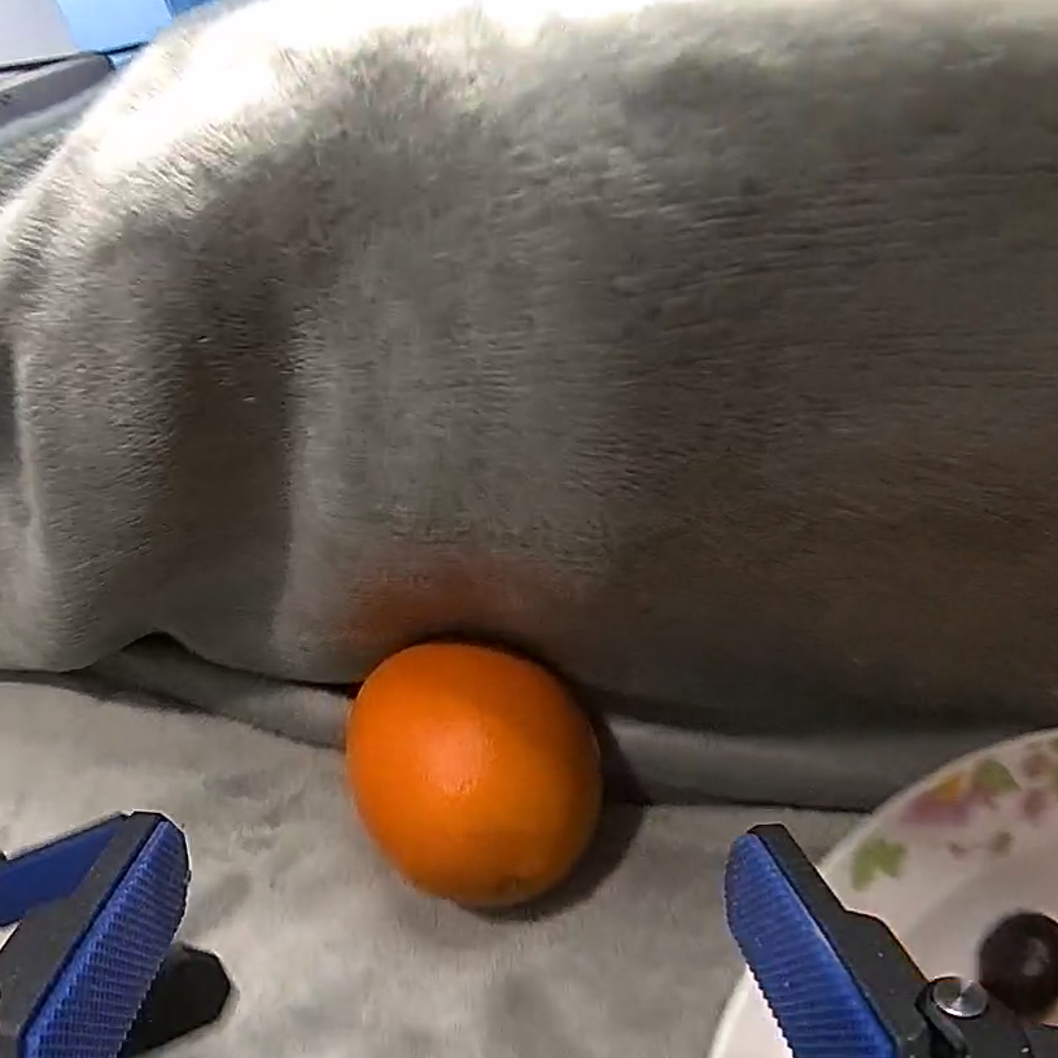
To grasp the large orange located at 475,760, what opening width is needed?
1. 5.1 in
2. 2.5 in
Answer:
2
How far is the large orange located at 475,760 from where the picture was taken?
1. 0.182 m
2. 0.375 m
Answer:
1
